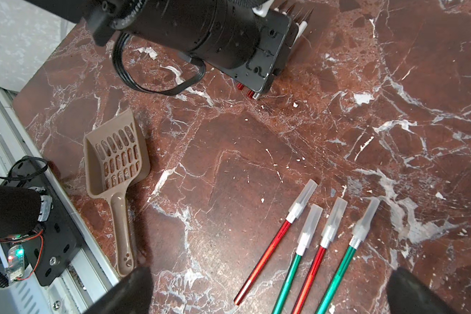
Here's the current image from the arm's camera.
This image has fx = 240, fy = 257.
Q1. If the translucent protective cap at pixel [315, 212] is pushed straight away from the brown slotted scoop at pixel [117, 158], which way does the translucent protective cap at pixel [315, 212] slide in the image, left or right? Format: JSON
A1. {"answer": "right"}

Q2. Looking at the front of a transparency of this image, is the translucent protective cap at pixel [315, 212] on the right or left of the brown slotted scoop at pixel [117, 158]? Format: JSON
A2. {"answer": "right"}

